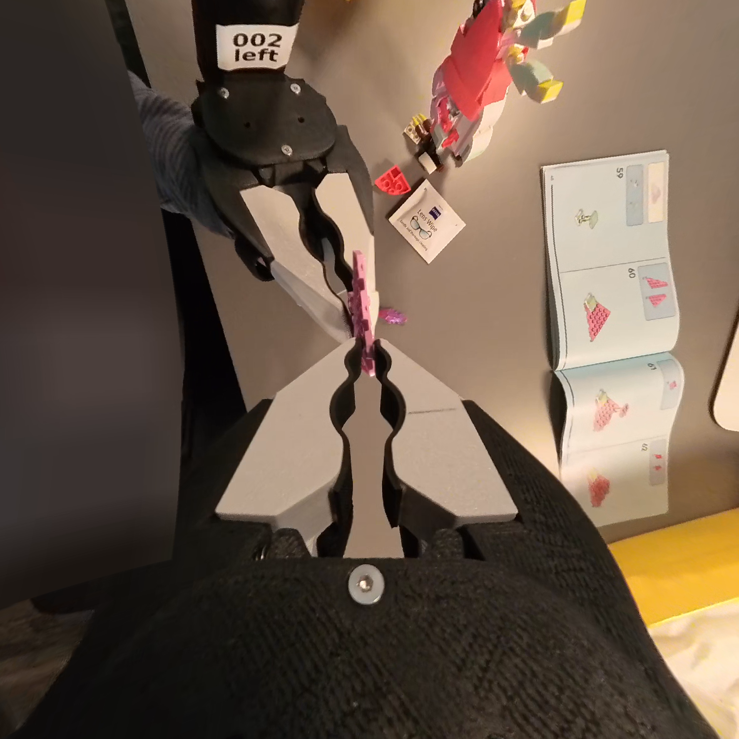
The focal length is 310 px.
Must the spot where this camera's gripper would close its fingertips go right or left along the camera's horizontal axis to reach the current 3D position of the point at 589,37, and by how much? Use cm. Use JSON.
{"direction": "right", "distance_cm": 19.8}

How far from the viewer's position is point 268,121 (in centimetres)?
17.0

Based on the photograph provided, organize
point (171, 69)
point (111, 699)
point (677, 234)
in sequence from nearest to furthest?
1. point (111, 699)
2. point (171, 69)
3. point (677, 234)

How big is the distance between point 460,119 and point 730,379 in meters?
0.393

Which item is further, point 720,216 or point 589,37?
point 720,216

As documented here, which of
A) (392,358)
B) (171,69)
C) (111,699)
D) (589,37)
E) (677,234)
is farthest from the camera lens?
(677,234)

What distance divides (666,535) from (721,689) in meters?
0.133

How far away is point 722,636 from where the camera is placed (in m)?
0.288

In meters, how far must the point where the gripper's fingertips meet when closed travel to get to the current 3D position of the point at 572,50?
0.351

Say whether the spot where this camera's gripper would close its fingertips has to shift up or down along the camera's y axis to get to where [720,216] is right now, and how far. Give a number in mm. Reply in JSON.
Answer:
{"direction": "up", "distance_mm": 141}

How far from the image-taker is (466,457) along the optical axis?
77 millimetres

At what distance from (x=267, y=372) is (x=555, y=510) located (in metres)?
0.272

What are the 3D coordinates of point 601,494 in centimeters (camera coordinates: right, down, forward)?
(25.9, 14.0, 34.7)

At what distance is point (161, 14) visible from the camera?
250 millimetres

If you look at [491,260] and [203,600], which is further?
[491,260]

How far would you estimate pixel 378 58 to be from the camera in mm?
267

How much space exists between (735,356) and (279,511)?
49.1 cm

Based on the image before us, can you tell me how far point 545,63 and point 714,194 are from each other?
213 mm

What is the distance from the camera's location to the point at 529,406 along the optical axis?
0.326 m

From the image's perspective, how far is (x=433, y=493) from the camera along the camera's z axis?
0.225 feet

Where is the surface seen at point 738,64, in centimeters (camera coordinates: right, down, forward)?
(34.7, -28.7, 29.2)

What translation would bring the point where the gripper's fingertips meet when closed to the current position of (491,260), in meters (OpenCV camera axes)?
(0.119, -0.092, 0.148)

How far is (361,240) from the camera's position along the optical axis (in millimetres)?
178

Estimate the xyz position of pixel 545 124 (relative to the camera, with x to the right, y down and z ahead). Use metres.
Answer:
(0.162, -0.226, 0.286)

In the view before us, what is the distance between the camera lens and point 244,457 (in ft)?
0.254

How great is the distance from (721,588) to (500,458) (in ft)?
1.225

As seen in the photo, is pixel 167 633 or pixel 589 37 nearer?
pixel 167 633
